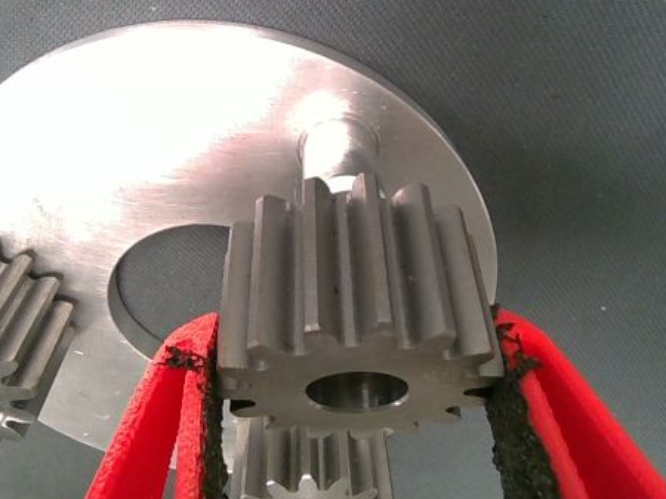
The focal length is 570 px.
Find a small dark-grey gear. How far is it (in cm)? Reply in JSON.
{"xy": [358, 329], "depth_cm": 7.4}
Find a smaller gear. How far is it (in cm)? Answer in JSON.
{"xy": [299, 484], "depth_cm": 12.9}
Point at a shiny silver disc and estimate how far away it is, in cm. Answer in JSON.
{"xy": [135, 132], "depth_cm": 11.7}
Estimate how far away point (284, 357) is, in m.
0.07
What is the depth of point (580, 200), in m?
0.13
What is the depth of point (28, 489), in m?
0.19
